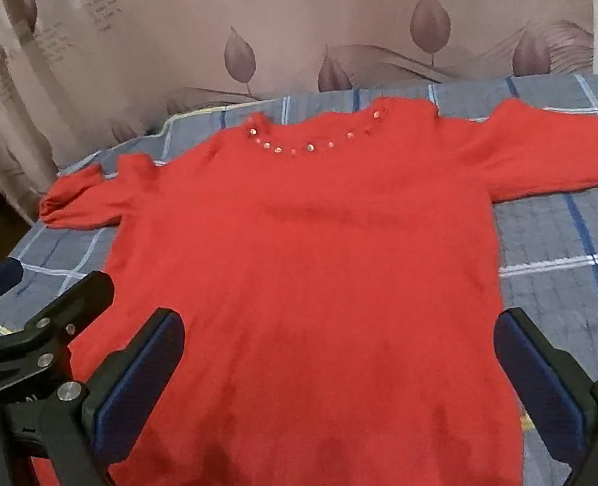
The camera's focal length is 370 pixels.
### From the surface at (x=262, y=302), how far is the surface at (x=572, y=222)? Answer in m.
0.245 metres

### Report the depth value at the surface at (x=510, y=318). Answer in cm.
9.3 centimetres

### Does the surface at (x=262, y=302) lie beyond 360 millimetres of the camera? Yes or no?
No

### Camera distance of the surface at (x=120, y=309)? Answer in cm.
30.9 centimetres

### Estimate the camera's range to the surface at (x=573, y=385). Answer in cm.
6.1 centimetres

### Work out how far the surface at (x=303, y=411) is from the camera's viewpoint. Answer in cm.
19.5 centimetres

